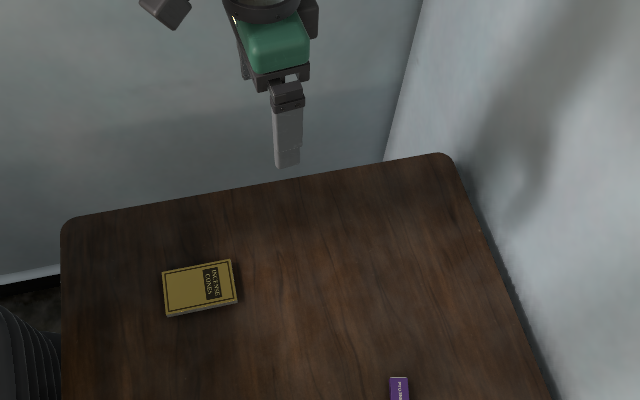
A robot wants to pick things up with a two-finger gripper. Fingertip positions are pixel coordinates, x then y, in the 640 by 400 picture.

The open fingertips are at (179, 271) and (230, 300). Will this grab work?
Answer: No

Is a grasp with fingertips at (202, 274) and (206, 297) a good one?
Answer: No

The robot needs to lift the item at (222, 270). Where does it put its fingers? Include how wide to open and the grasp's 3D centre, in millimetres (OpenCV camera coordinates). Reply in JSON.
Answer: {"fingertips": [[196, 260], [204, 317]], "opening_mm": 85, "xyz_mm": [-165, 122, 753]}

